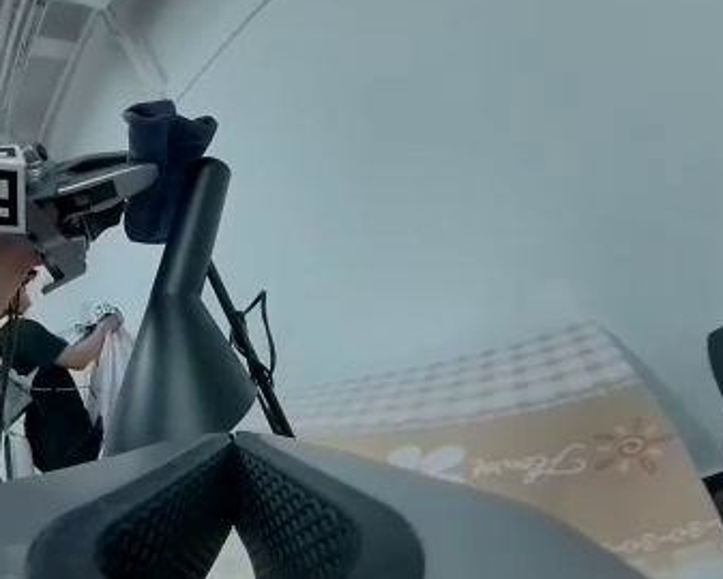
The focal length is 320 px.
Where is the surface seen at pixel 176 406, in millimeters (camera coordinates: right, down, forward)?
(-121, 85, 191)

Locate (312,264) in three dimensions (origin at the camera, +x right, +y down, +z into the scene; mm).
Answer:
(-169, -87, 1139)

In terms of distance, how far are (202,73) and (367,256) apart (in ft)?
3.526

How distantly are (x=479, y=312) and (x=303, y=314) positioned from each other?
0.590 m

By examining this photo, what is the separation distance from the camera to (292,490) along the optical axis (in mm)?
77

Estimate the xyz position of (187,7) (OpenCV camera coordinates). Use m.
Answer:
(-0.692, -1.361, 1.059)

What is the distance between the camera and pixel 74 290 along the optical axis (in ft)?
6.335

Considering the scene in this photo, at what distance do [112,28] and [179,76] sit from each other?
0.647 m

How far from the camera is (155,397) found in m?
0.190

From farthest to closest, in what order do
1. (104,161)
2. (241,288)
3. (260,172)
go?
(241,288) → (260,172) → (104,161)

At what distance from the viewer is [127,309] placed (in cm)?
167.1

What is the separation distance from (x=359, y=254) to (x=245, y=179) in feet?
1.786

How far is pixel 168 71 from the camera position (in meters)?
1.182

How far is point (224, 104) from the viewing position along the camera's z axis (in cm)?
112.3

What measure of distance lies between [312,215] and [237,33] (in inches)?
32.91

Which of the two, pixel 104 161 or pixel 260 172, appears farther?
pixel 260 172

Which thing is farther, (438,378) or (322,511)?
(438,378)

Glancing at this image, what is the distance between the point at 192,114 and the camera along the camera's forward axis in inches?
46.72

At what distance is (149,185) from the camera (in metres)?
0.256

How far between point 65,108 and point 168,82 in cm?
124.4

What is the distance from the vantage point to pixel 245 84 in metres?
1.071

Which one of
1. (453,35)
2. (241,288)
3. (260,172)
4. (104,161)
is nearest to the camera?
(104,161)

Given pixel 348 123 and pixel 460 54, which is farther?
pixel 348 123
